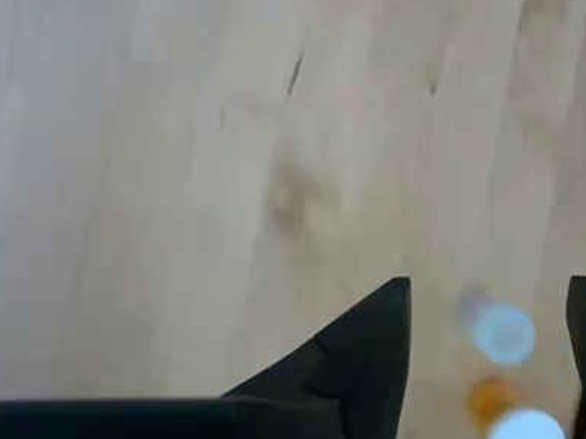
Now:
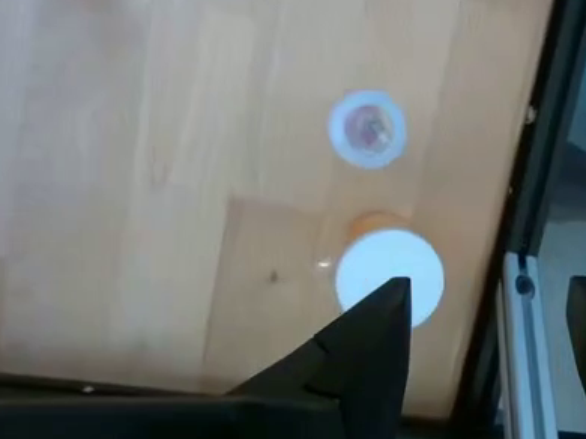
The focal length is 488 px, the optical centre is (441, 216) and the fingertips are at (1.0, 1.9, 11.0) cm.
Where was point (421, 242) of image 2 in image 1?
[545, 417]
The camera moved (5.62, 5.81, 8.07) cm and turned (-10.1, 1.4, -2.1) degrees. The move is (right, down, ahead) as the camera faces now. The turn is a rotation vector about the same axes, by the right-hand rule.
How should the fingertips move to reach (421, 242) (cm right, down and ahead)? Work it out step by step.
Same point in image 1: (545, 417)
Lens distortion: small
Corrected for the turn = (545, 417) rotated by (10.1, -1.4, 2.1) degrees = (522, 325)
Shift in x = 522 - 421 = 101 px
Pixels from centre = 522 - 441 = 81 px
Depth = (focal length × move right - pixels from centre × move ahead) / shift = (488 × 5.62 - 81 × 8.07) / 101 = (2742.56 - 653.67) / 101 = 2088.89 / 101 = 20.7 cm
Right of the camera = (x - centre x) × depth / focal length = (421 - 441) × 20.7 / 488 = -0.8 cm
Down from the camera = (y - centre y) × depth / focal length = (242 - 216) × 20.7 / 488 = 1.1 cm
Offset = (right, down, depth) - fingertips = (-0.8, 1.1, 20.7) - (1.0, 1.9, 11.0) = (-1.8, -0.8, 9.7) cm
Would closing now pinch that exact spot? no
